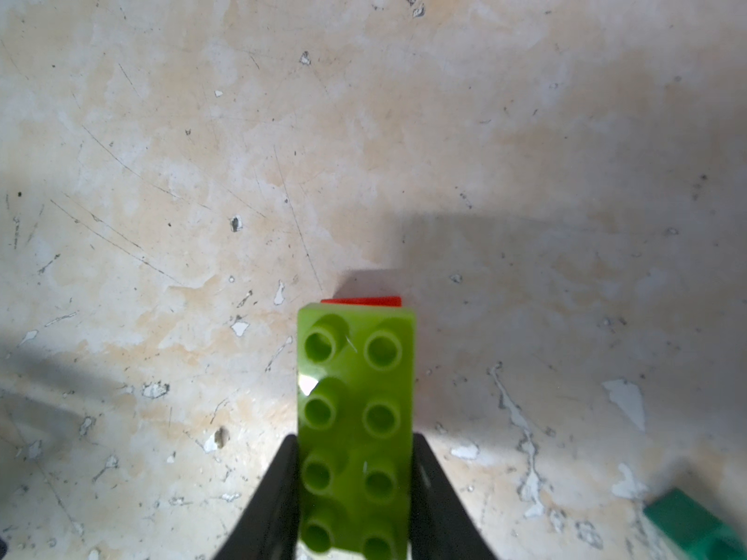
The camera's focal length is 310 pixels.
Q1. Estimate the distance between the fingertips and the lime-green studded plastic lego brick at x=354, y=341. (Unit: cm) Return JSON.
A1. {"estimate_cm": 3.8}

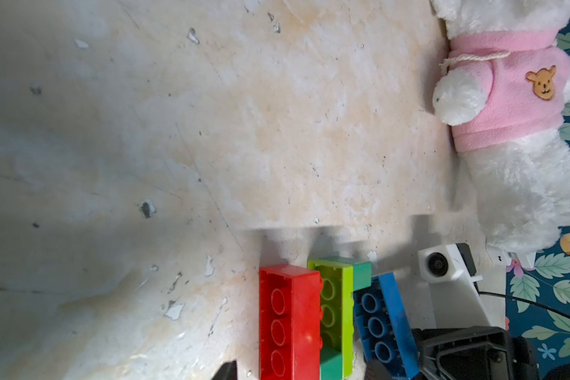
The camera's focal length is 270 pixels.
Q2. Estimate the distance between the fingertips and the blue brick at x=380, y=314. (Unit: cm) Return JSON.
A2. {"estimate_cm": 11.1}

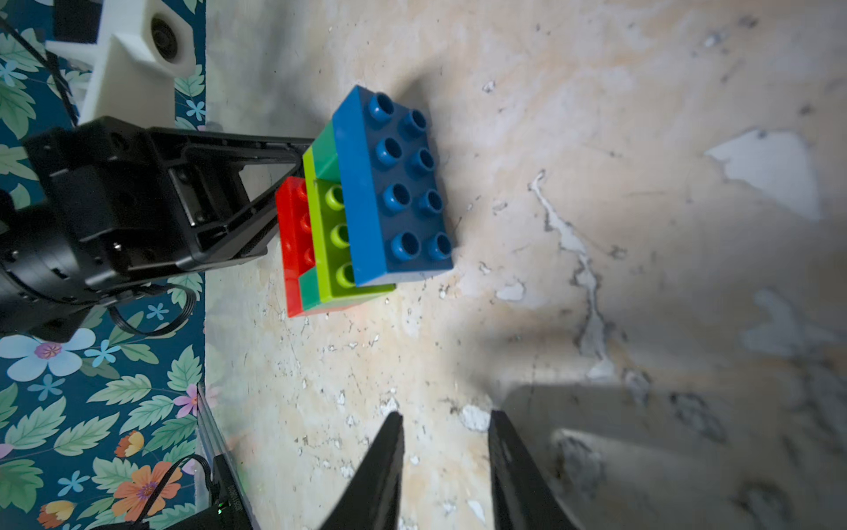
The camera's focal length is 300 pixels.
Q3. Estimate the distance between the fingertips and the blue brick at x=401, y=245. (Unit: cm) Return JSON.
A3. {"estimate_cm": 5.6}

